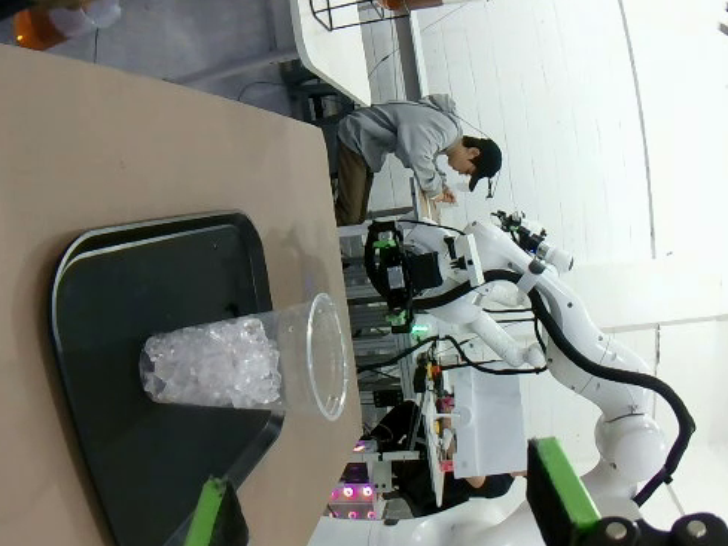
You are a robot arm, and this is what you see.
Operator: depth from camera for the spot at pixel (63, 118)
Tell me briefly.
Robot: Roughly 0.326 m.
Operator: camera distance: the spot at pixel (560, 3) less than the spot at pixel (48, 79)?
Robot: No
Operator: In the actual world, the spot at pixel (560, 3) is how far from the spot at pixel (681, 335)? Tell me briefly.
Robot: Roughly 2.651 m in a straight line.
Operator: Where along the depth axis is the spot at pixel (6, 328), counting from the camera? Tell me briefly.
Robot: Somewhere near 0.273 m.
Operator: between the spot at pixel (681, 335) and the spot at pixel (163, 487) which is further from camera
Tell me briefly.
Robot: The more distant is the spot at pixel (681, 335).
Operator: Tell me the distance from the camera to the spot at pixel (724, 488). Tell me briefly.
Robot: Somewhere near 2.842 m.
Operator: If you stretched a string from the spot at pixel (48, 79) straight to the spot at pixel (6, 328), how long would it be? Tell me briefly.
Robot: Just about 0.168 m.
